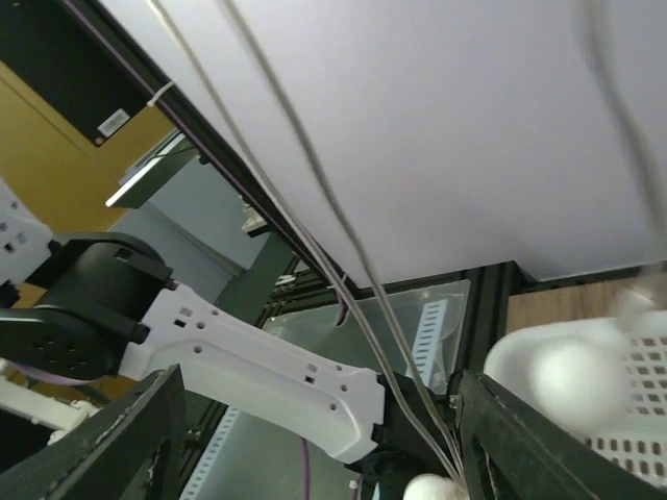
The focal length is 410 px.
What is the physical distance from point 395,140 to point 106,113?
502 mm

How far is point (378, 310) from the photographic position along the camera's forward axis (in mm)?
678

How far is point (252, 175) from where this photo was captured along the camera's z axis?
633 millimetres

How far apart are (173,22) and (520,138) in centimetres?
43.0

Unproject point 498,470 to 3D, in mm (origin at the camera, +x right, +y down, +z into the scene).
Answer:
(33, 43, 79)

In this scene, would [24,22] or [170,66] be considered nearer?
[170,66]

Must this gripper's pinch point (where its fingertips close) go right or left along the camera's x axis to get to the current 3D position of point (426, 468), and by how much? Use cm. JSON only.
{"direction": "right", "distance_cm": 7.4}

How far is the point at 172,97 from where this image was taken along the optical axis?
0.562 m

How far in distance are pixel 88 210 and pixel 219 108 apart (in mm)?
2948

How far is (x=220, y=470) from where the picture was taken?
64.5 cm

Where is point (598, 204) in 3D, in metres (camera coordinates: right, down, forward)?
(0.306, -0.052, 0.462)

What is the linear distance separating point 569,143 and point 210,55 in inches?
17.01

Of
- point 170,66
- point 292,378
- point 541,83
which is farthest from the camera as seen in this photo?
point 170,66

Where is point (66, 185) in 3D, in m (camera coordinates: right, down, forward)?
(-1.926, -0.465, 2.922)

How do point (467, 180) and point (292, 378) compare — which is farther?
point (467, 180)

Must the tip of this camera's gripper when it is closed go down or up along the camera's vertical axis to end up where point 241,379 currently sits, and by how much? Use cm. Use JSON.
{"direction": "down", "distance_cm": 5.9}

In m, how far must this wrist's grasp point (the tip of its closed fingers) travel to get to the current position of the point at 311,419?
0.233

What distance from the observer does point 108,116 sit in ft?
2.243

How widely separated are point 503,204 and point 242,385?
1.266 feet

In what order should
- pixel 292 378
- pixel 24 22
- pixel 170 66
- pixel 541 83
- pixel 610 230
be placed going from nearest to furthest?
1. pixel 292 378
2. pixel 541 83
3. pixel 610 230
4. pixel 170 66
5. pixel 24 22

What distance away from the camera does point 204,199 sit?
11.228 ft

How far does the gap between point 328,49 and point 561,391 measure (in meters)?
0.411

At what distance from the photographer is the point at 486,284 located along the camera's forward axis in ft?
1.865

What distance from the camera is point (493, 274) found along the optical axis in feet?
1.880

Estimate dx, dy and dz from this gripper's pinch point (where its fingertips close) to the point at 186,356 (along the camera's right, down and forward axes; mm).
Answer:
(-102, 40, 185)

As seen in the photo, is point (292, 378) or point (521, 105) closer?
point (292, 378)

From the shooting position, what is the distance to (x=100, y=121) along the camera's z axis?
681 millimetres
